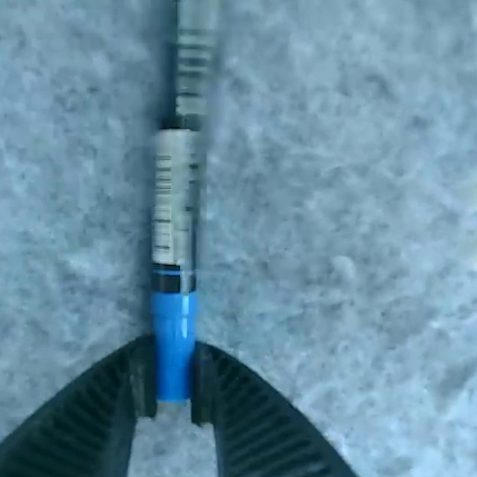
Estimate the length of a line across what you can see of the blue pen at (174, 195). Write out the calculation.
True size ≈ 1.0 cm
Edge pixels: (155, 194), (198, 197)
Size in pixels = √((198 − 155)² + (197 − 194)²) = 43 px
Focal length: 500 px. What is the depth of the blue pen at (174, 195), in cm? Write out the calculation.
Depth = focal length × true size ÷ size in pixels = 500 × 1.0 ÷ 43 = 11.6 cm
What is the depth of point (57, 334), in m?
0.12
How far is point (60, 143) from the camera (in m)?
0.12
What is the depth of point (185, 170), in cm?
11.4
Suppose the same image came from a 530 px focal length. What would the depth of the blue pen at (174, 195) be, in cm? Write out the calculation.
Depth = focal length × true size ÷ size in pixels = 530 × 1.0 ÷ 43 = 12.3 cm
